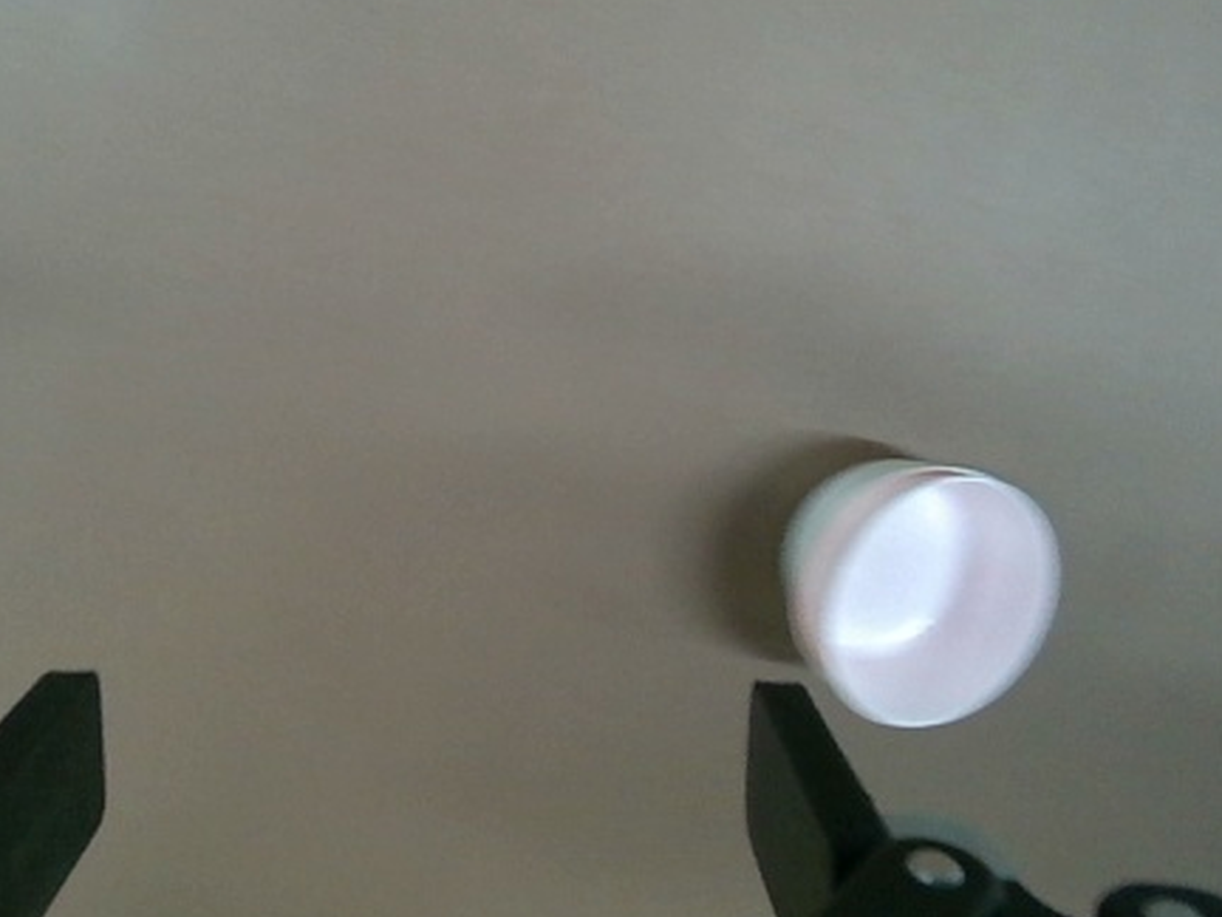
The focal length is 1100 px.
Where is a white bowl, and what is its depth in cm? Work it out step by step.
Pixel: (917, 564)
Edge pixels: (787, 592), (1056, 592)
Apparent size = 1056 - 787 = 269 px
Physical size ~ 12.3 cm
Depth = focal length * physical size / apparent size = 1100 * 12.3 / 269 = 50.3 cm
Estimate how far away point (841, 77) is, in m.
0.49
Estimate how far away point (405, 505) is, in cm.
51.0
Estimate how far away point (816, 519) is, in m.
0.49
